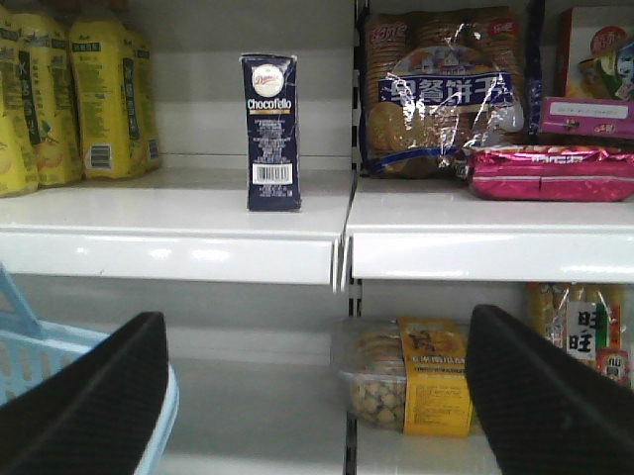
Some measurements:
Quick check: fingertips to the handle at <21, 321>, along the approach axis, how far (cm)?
22.3cm
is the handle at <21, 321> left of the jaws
yes
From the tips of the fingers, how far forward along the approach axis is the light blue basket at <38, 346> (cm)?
22.7cm
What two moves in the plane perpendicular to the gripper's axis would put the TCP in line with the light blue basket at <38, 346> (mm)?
216mm to the left, 161mm down
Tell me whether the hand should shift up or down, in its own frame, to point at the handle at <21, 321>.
down
